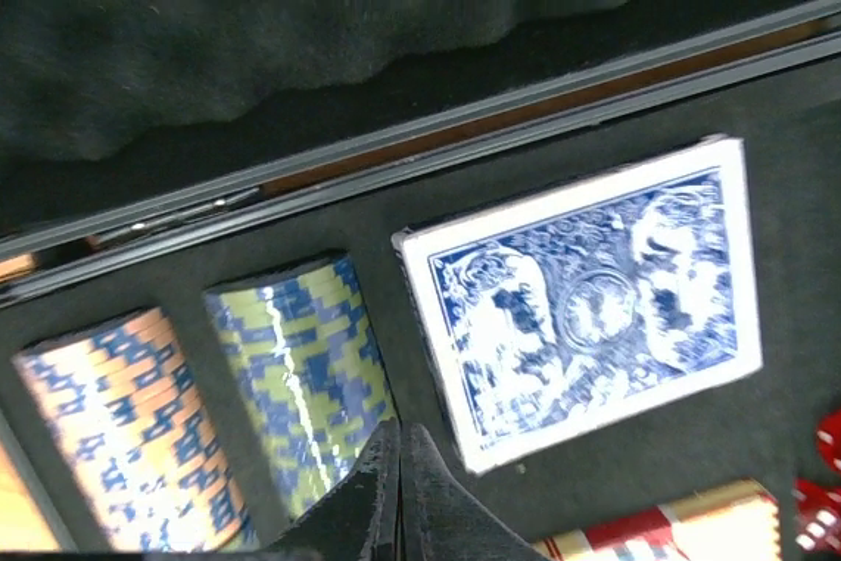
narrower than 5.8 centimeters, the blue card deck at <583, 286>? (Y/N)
N
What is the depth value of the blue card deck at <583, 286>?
0.167 meters, roughly.
